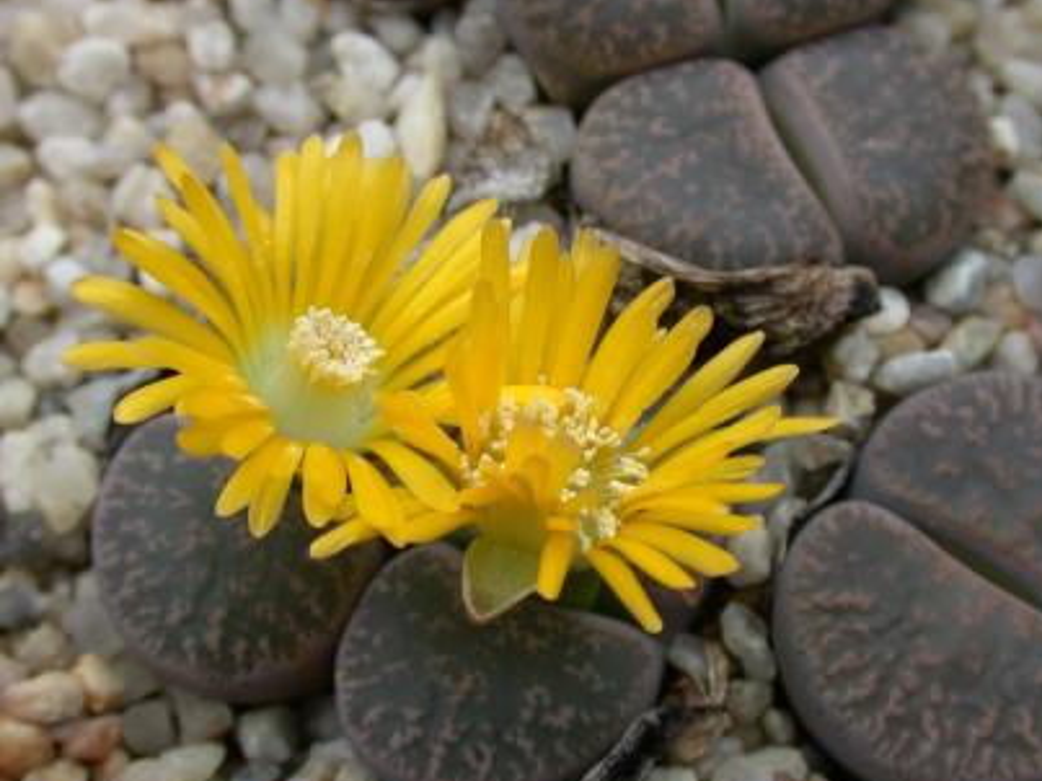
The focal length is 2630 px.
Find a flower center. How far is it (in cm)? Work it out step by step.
Location: (559, 459)
Edge pixels: (487, 415), (621, 500)
Apparent span = √((621 - 487)² + (500 - 415)²) = 159 px
Physical span ≈ 1.1 cm
Depth = focal length × physical span / apparent span = 2630 × 1.1 / 159 = 18.2 cm
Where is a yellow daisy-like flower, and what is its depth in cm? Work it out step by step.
Location: (588, 435)
Edge pixels: (391, 409), (831, 425)
Apparent span = √((831 - 391)² + (425 - 409)²) = 440 px
Physical span ≈ 2.9 cm
Depth = focal length × physical span / apparent span = 2630 × 2.9 / 440 = 17.3 cm
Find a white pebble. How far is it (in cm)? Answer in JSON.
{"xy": [422, 128], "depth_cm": 21.6}
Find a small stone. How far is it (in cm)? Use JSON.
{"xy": [164, 774], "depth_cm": 19.2}
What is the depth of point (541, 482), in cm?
16.9
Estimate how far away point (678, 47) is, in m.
0.21
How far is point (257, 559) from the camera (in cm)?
18.8
